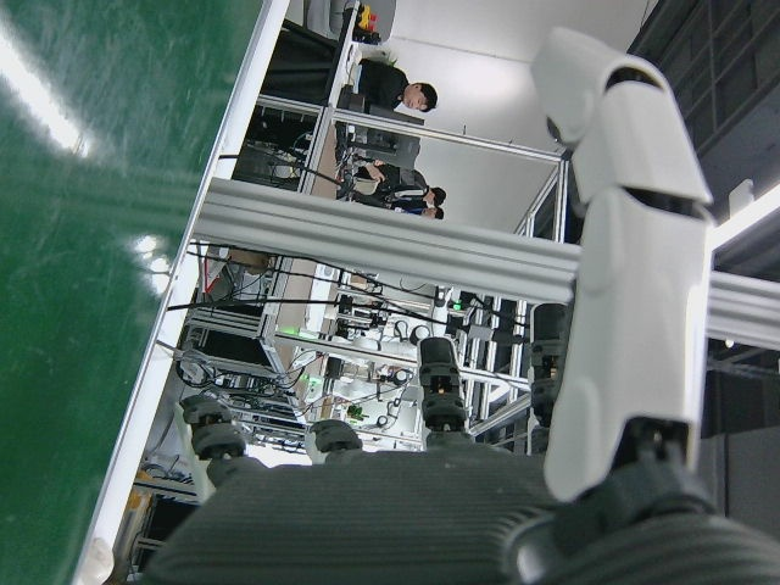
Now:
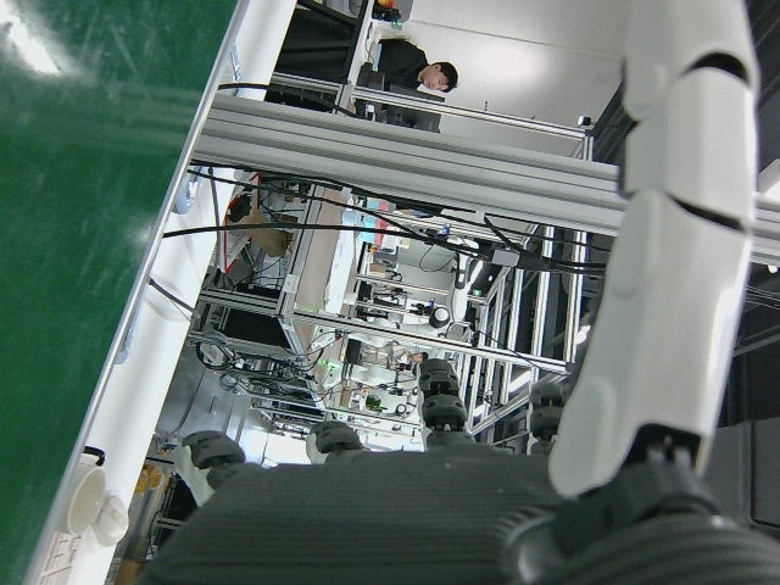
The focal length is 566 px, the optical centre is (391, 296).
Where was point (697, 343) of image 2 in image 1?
moved
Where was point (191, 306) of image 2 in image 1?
[175, 345]
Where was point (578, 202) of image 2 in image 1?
[545, 282]
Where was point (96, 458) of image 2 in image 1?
hidden
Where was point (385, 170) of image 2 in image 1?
[367, 250]
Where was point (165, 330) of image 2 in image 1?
[150, 371]
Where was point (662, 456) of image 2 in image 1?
on the gripper
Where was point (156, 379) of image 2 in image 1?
[141, 419]
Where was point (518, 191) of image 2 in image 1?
[491, 272]
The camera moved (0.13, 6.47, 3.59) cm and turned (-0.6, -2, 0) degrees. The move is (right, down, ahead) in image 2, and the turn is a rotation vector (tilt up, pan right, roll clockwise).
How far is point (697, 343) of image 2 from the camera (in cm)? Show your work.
Same point in image 1: it moved, so can't triangulate
Depth by eye ≈ 8.0 cm
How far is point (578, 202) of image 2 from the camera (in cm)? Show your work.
Same point in image 1: (545, 282)
Lens distortion: small
Without the rotation = (545, 282) rotated by (0.6, 2, 0) degrees = (566, 276)
Disparity in y = 276 − 202 = 74 px
Pixels from centre = 276 − 296 = -20 px
Depth = (focal length × move down − pixels from centre × move ahead) ÷ disparity = (566 × 6.47 − (-20) × 3.59) ÷ 74 = (3662.02 − (-71.8)) ÷ 74 = 3733.82 ÷ 74 = 50.5 cm
